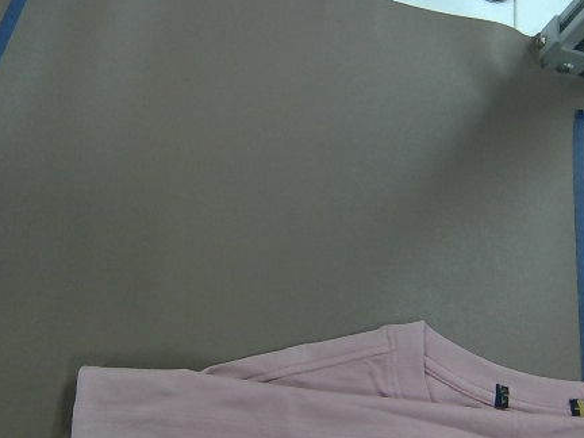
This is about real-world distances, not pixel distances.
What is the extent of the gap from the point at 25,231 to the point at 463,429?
10.50 inches

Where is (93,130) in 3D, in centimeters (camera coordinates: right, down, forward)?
(-12.1, -5.4, 37.8)

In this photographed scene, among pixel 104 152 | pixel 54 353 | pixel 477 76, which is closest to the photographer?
pixel 54 353

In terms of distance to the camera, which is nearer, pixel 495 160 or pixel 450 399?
pixel 450 399

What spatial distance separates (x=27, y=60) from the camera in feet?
1.275

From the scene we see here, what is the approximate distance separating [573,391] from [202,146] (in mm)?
265

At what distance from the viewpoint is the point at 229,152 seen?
1.290 feet

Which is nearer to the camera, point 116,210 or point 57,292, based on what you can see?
point 57,292

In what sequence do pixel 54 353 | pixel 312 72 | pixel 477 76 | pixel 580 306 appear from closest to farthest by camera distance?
pixel 54 353
pixel 580 306
pixel 312 72
pixel 477 76

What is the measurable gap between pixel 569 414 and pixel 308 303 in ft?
0.535

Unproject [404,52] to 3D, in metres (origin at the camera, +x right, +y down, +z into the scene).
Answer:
(0.081, -0.120, 0.460)

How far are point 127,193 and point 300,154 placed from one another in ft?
0.369

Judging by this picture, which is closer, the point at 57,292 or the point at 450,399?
the point at 57,292

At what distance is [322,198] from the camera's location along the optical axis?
395 millimetres

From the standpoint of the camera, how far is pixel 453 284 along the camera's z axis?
390mm

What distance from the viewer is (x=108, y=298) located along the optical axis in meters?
0.338

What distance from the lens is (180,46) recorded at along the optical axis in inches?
16.48

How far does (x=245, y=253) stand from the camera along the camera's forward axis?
0.368 meters

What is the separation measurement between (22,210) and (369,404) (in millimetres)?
222

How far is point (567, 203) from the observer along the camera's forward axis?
1.426 feet

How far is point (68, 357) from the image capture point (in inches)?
12.62

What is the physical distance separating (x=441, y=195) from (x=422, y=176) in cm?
1.7

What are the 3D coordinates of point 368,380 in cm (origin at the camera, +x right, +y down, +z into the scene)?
(4.2, 9.0, 35.3)
